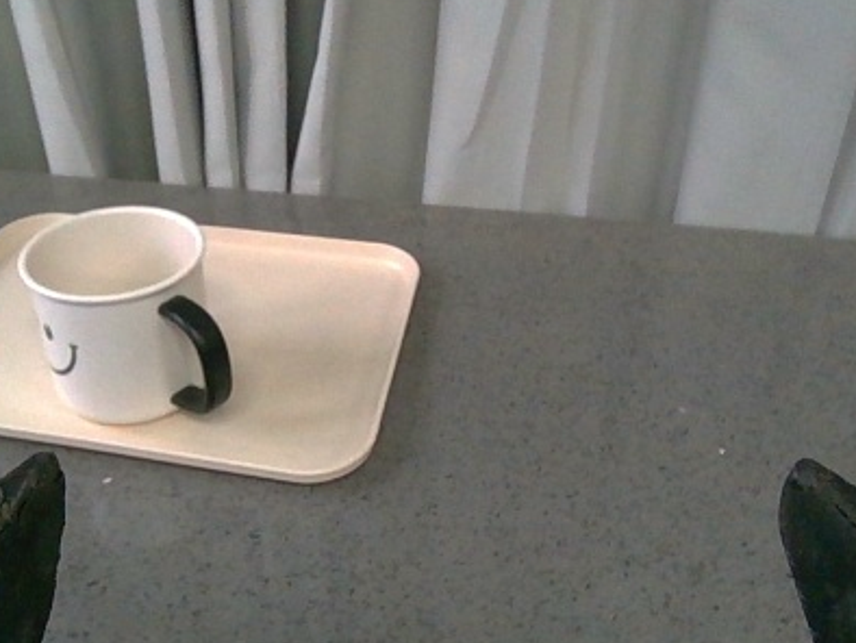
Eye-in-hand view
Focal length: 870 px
| the mug along-axis offset from the jaw tips | 35.4 cm |
| the mug L-R distance from jaws | Left: 14.5 cm |
